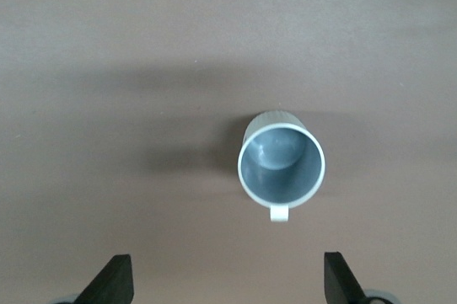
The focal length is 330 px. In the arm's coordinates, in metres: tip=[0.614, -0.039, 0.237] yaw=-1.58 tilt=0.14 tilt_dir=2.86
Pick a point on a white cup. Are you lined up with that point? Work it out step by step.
White cup: at (281, 162)
Where the gripper would land: (243, 163)
Gap right in the image ≈ 0.041 m
Gap up in the image ≈ -0.029 m
Image right, in the arm's axes = (cos(yaw), sin(yaw)) = (cos(-1.58), sin(-1.58)) = (-0.009, -1.000)
Image up, in the arm's axes = (-sin(yaw), cos(yaw)) = (1.000, -0.009)
Move = gap right × image right + gap up × image up = 0.041 × (-0.009, -1.000) + (-0.029) × (1.000, -0.009) = (-0.029, -0.041) m
Goal = tip + move = (0.614, -0.039) + (-0.029, -0.041) = (0.585, -0.080) m
Length of the move = √((-0.029)² + (-0.041)²) = 0.050 m
Lined up (within 0.02 m)? 0.050 ≥ 0.02, so no
